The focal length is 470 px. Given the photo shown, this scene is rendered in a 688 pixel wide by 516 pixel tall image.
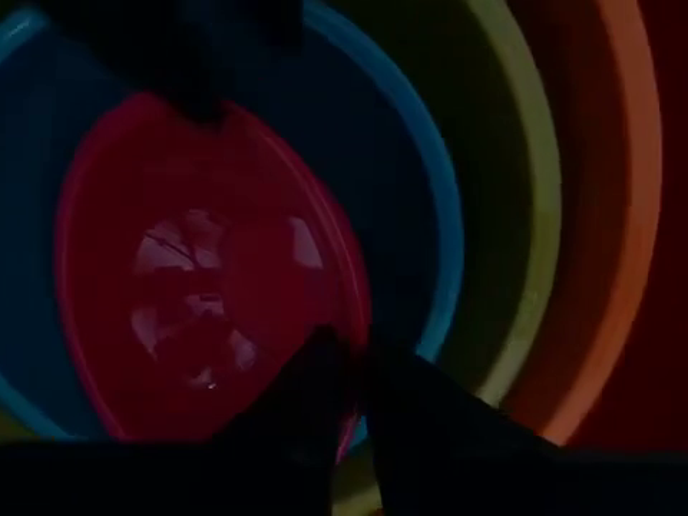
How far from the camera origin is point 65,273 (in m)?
0.134

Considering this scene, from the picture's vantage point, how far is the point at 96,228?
0.132m

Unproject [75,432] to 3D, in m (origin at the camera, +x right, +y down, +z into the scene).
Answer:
(-0.083, 0.054, 0.135)

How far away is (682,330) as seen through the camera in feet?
0.393

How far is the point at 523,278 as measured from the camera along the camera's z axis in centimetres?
12.8

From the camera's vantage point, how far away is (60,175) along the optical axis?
135 millimetres

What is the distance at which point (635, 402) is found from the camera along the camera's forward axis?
0.125 meters

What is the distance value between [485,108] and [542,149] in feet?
0.060

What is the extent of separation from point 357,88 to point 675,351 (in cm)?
10.5

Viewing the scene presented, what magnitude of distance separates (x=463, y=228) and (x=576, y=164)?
0.107 ft

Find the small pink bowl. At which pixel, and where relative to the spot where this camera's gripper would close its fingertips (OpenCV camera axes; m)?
(204,287), offset (-0.043, -0.010, 0.025)

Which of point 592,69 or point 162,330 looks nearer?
point 592,69

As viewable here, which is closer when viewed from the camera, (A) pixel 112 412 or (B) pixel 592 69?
(B) pixel 592 69

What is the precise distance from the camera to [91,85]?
0.127m

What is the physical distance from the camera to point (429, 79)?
0.423ft

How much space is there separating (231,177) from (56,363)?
3.25 inches

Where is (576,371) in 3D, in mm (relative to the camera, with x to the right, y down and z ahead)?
(59, 29, 123)
